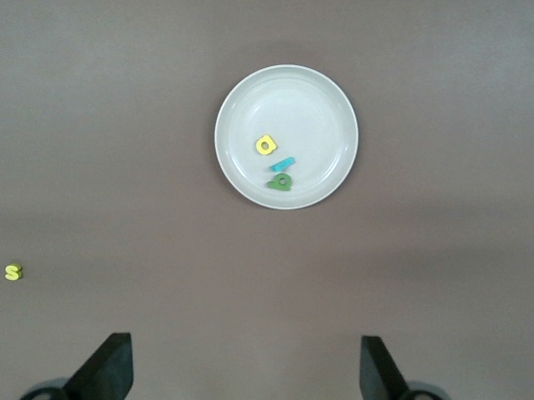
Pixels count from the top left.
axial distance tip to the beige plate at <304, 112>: 403mm
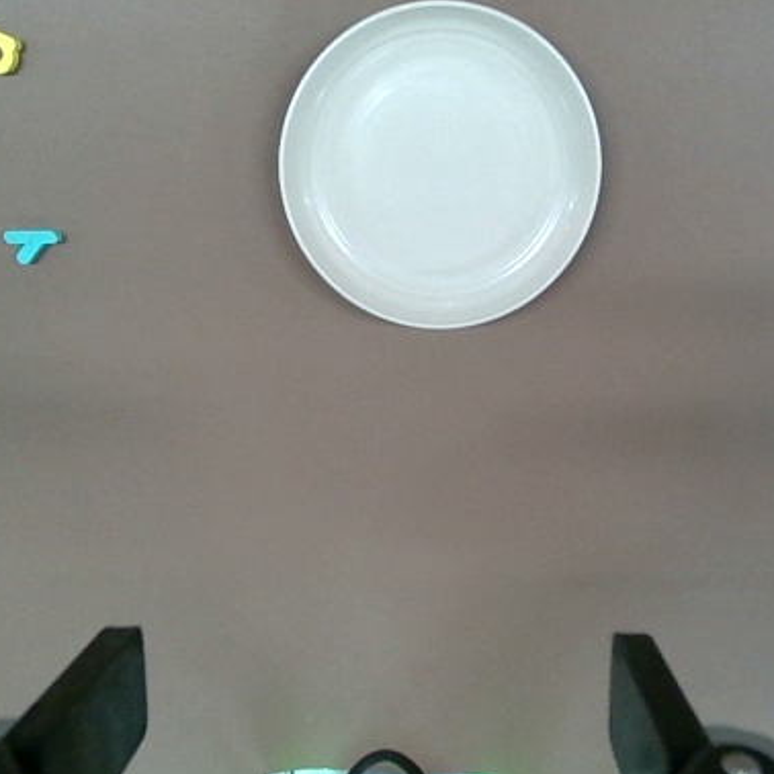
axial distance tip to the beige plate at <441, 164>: 360mm
